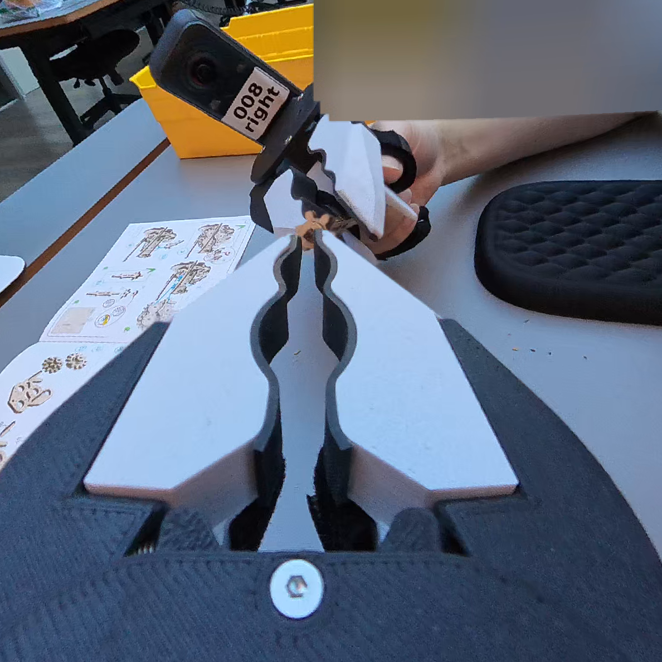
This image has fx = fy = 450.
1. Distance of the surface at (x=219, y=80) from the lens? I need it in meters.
Looking through the camera, the surface at (x=219, y=80) is about 0.245 metres away.
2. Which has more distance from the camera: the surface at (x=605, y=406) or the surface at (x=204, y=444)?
As for the surface at (x=204, y=444) and the surface at (x=605, y=406), the farther away is the surface at (x=605, y=406).
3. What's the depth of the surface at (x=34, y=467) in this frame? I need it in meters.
The surface at (x=34, y=467) is at a depth of 0.068 metres.
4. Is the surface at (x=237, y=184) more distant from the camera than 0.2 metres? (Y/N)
Y
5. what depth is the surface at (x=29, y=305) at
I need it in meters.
As far as I can tell, the surface at (x=29, y=305) is 0.377 metres from the camera.
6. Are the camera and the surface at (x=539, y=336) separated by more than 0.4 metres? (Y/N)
N
